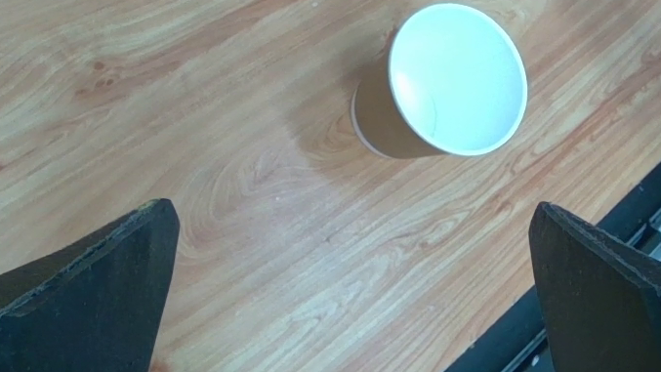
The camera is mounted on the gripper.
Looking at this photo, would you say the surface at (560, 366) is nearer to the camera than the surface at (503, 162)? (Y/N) Y
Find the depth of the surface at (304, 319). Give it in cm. 39.7
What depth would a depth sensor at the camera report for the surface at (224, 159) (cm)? 39.2
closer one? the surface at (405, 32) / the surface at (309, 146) surface at (405, 32)
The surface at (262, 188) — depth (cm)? 39.8
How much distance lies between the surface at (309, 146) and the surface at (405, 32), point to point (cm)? 10.2
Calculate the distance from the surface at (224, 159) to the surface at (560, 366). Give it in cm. 29.1
